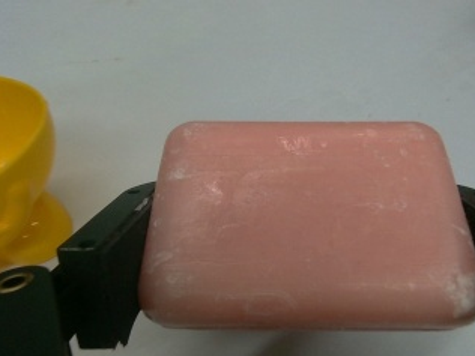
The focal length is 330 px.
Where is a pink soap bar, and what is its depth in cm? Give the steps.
Position in the image: (310, 236)
Edge pixels: (151, 225), (466, 225)
Size in the image = 466 − 151 = 315 px
Actual size ≈ 6.9 cm
Depth = focal length × actual size / size in the image = 330 × 6.9 / 315 = 7.2 cm
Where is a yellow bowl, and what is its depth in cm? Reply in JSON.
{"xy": [9, 221], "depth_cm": 10.6}
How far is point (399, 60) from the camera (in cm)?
22.3
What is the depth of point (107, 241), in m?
0.06
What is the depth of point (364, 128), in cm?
8.2
